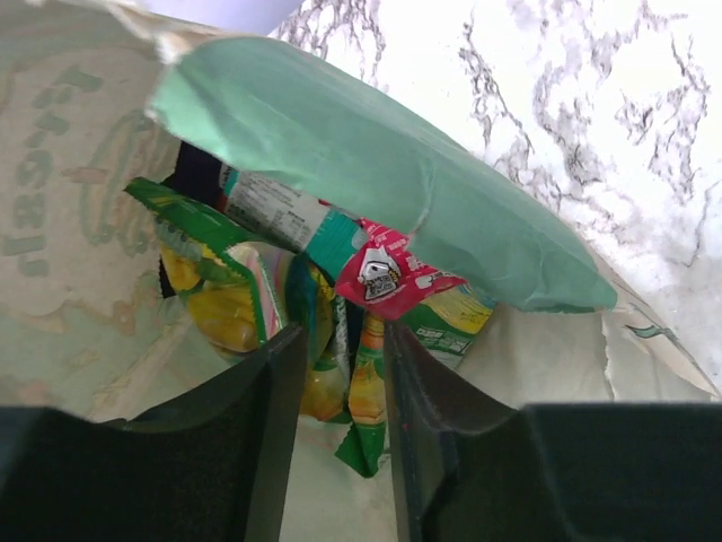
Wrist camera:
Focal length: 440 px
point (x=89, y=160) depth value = 0.18 m
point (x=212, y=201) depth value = 0.25 m
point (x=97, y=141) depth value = 0.18 m
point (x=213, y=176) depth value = 0.24 m
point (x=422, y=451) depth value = 0.08 m
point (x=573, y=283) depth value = 0.11 m
